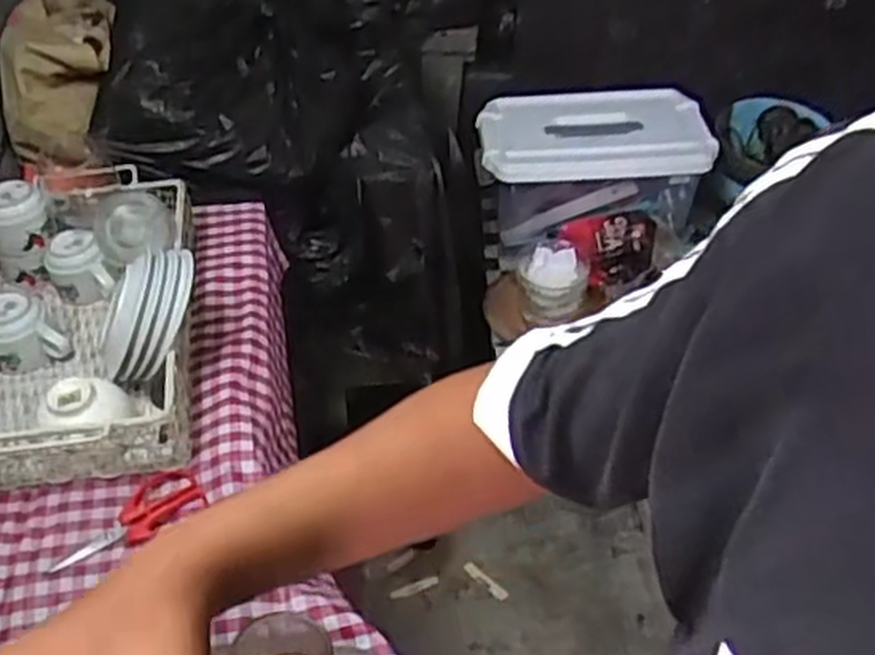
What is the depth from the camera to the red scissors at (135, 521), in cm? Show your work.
Opposite edges: (44, 574), (196, 476)
Real size across the view ≈ 17.4 cm
Size in the image = √((196 − 44)² + (574 − 476)²) = 181 px
Focal length ≈ 890 px
Depth = focal length × real size / size in the image = 890 × 17.4 / 181 = 85.6 cm
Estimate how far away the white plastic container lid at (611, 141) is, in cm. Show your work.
Opposite edges: (479, 142), (710, 130)
Real size across the view ≈ 40.7 cm
Size in the image = √((710 − 479)² + (142 − 130)²) = 231 px
Depth = focal length × real size / size in the image = 890 × 40.7 / 231 = 156.8 cm
